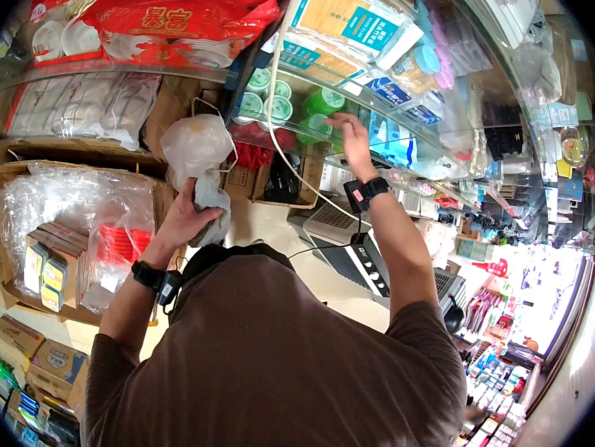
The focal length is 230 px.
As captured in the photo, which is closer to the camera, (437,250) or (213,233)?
(213,233)

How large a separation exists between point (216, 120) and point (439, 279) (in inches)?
65.92

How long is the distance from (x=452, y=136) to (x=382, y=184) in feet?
0.620

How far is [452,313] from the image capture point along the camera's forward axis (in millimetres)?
1182

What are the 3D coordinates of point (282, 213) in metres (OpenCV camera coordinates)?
(-0.099, -0.067, 1.533)

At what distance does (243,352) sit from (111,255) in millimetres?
422

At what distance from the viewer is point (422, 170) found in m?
0.646

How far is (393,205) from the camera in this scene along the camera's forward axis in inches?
17.07

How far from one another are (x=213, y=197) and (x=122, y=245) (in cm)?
29.1

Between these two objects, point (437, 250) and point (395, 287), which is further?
point (437, 250)

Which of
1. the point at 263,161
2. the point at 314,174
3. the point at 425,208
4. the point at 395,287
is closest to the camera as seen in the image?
the point at 395,287

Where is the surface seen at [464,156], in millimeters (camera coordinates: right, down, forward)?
(367, -145, 386)

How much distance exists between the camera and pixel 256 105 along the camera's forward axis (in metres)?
0.633

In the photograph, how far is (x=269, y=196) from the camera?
3.482 ft

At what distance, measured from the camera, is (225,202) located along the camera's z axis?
0.430 m

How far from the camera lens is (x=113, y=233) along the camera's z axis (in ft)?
1.373

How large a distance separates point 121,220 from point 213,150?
0.976ft

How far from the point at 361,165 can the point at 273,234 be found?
1109mm

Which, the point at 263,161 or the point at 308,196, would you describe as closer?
the point at 263,161

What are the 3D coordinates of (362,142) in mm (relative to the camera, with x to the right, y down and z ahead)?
(145, -181, 473)

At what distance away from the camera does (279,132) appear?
77.9 cm

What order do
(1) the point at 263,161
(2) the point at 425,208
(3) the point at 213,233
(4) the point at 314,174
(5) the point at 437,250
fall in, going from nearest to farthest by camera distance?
(3) the point at 213,233
(1) the point at 263,161
(4) the point at 314,174
(2) the point at 425,208
(5) the point at 437,250

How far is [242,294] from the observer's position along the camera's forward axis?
359 millimetres
